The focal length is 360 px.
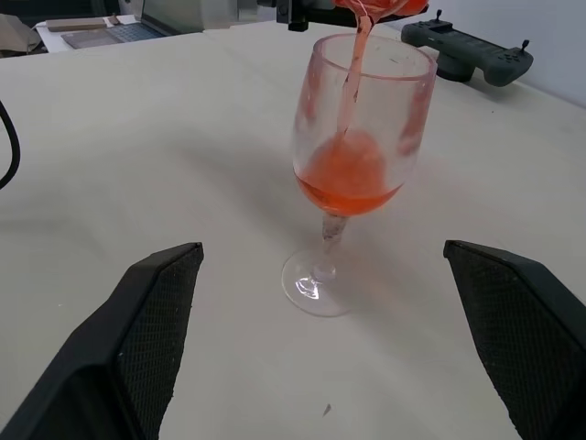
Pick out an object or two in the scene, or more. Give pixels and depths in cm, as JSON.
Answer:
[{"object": "orange drink", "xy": [347, 182], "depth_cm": 19.3}]

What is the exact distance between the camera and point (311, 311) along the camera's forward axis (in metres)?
0.26

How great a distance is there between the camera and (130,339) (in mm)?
60

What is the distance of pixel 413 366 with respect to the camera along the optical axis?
0.24 m

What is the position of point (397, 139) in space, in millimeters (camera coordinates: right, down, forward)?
(55, -39, 181)

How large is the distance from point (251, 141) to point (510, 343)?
0.38 meters

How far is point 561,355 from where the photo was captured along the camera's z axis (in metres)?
0.06

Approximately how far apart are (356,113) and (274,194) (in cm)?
19.1

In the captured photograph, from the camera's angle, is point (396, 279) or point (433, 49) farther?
point (433, 49)

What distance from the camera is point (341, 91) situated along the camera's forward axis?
16.6 centimetres

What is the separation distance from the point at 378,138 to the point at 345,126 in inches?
0.70

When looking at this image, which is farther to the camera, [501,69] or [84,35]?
[84,35]

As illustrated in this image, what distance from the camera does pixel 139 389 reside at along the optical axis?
6.2 centimetres

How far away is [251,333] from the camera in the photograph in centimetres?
24.5

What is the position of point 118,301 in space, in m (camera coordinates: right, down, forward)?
(-0.032, 0.016, 0.067)

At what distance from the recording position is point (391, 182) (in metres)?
0.20
